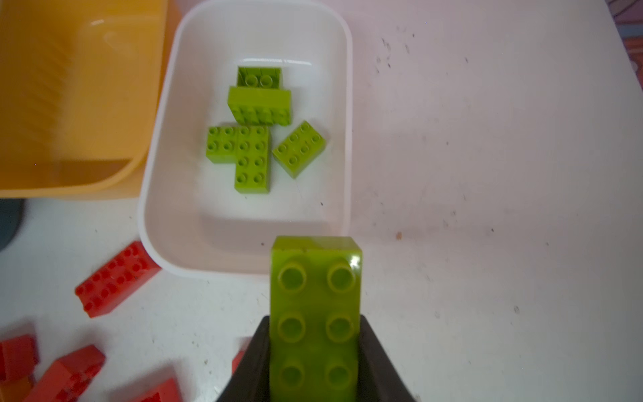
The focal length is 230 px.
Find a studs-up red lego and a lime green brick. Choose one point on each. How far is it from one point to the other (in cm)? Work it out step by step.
Studs-up red lego: pixel (130, 268), depth: about 20.6 cm
Lime green brick: pixel (253, 141), depth: about 23.1 cm
Difference across the image: about 15.6 cm
Depth difference = 23.1 - 20.6 = 2.5 cm
Distance = sqrt(difference across the image^2 + depth difference^2) = sqrt(15.6^2 + 2.5^2) = 15.8 cm
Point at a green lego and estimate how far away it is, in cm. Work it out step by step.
Pixel: (315, 271)
Opposite edges: (269, 318), (359, 320)
Span in the image = sqrt((359 - 269)^2 + (320 - 318)^2) = 90 px
Real span: about 3.0 cm
Depth = focal length * real span / span in the image = 230 * 3.0 / 90 = 7.7 cm
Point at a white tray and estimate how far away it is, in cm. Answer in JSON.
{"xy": [208, 229], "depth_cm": 23.1}
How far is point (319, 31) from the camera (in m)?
0.234
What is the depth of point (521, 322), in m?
0.216
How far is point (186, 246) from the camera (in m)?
0.201
